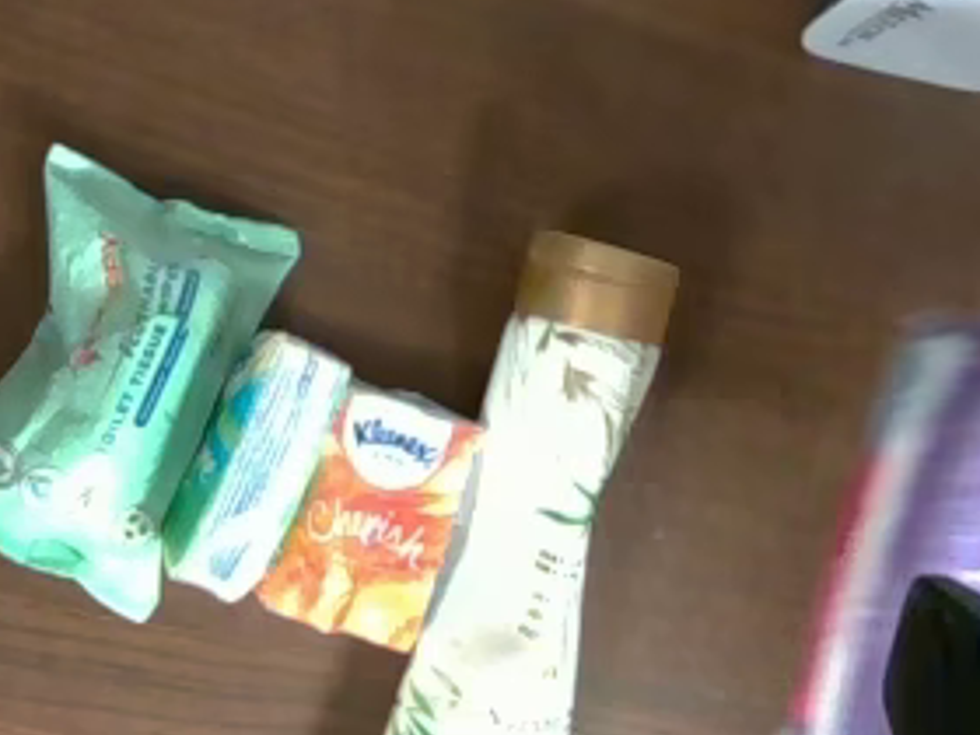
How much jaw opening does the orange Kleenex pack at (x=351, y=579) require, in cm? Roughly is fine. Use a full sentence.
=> The real-world width of the orange Kleenex pack at (x=351, y=579) is close to 5 cm.
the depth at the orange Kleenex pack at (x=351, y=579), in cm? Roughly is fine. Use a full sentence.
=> Measured from the camera, the orange Kleenex pack at (x=351, y=579) is 35 cm away.
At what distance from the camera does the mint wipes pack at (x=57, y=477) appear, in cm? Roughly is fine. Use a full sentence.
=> From the lens, the mint wipes pack at (x=57, y=477) is about 32 cm away.
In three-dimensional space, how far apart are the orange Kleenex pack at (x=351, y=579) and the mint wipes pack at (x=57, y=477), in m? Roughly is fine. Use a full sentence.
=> Going straight from the orange Kleenex pack at (x=351, y=579) to the mint wipes pack at (x=57, y=477) covers 0.09 m.
